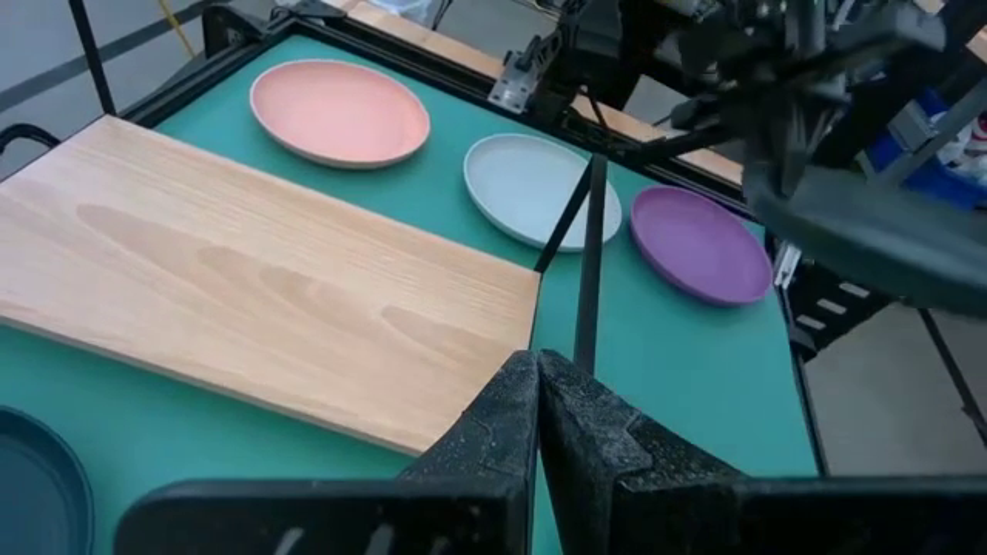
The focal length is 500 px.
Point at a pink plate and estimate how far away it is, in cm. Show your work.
Position in the image: (344, 116)
Edge pixels: (255, 114), (427, 114)
Span in pixels = 427 − 255 = 172 px
True span ≈ 18.6 cm
Depth = focal length × true span ÷ span in pixels = 500 × 18.6 ÷ 172 = 54.1 cm
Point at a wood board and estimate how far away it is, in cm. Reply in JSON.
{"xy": [190, 267], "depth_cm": 35.3}
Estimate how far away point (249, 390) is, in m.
0.315
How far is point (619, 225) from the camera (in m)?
0.575
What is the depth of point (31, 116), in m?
1.425
